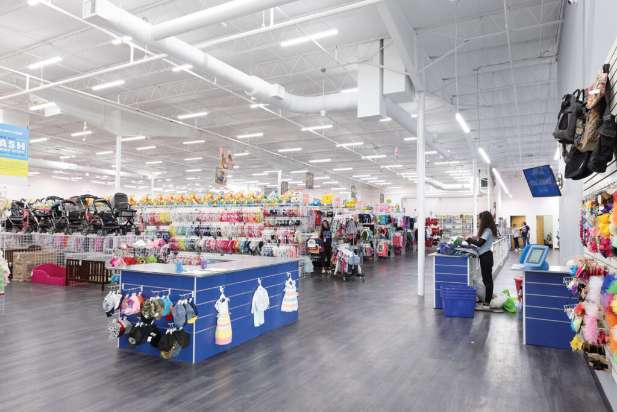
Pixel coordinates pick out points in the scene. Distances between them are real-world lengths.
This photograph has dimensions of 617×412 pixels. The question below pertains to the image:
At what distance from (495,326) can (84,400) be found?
5355 millimetres

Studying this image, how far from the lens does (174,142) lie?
2006 cm

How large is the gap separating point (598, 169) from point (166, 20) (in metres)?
9.97

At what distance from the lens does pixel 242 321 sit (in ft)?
15.5

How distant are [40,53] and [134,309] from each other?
11.2 metres

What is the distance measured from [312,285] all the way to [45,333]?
17.9 feet

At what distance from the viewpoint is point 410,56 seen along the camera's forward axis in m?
8.28

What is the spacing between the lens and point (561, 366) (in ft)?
13.3

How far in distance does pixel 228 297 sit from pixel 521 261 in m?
3.90

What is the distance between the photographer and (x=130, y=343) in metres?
4.12

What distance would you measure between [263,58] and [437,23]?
503 cm

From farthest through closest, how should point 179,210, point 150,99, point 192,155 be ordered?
point 192,155 > point 150,99 > point 179,210

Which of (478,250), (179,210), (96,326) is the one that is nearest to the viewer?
(96,326)

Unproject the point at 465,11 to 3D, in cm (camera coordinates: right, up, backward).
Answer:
(351, 434, -840)

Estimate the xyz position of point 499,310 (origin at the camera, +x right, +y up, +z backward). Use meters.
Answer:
(3.31, -1.82, -6.53)

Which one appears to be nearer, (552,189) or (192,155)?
(552,189)

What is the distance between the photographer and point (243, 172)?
29984 millimetres

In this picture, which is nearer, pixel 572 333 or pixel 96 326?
pixel 572 333

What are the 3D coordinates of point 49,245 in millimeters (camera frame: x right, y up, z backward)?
(-7379, -1117, -10711)

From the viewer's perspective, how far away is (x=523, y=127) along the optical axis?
56.0 feet

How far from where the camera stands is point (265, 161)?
24812 millimetres

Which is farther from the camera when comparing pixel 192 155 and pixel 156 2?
pixel 192 155

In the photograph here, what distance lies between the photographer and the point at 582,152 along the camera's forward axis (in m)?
2.91
